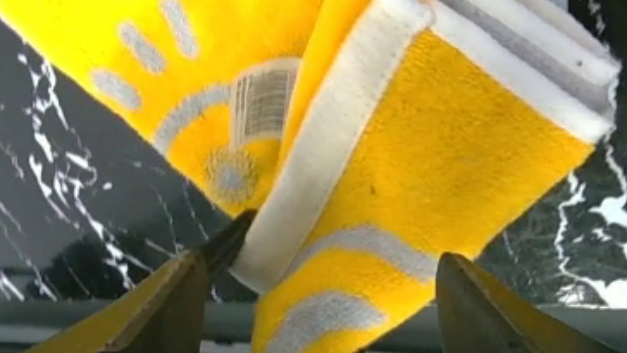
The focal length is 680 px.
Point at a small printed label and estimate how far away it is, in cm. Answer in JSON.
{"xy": [264, 88], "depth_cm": 20.7}
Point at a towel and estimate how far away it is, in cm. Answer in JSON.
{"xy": [348, 76], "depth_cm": 16.3}
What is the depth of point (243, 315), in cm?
29.6
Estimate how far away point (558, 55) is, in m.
0.150
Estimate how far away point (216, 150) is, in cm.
23.1
